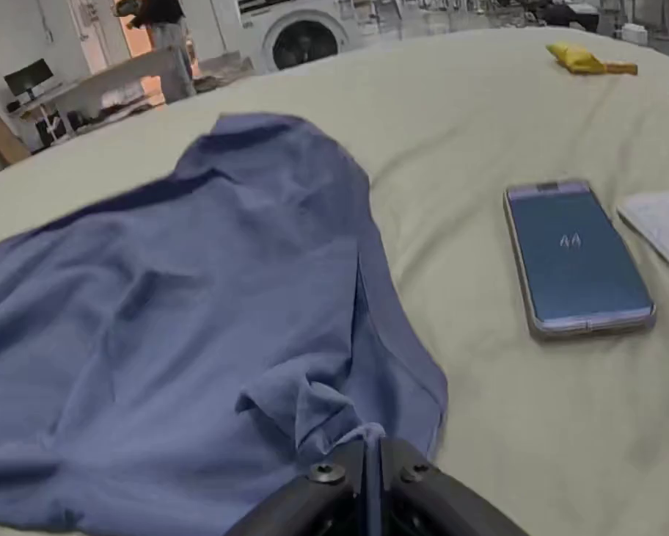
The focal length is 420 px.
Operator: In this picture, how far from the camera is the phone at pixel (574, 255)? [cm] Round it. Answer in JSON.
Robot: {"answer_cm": 23}
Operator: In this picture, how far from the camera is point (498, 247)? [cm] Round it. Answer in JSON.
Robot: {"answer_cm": 27}
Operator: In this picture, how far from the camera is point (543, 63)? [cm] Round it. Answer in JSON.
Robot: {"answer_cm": 61}
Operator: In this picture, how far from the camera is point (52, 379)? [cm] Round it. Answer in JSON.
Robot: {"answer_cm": 25}
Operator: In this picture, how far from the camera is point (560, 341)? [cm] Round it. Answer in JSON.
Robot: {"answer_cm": 19}
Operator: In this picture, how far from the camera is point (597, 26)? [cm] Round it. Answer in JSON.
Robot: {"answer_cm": 375}
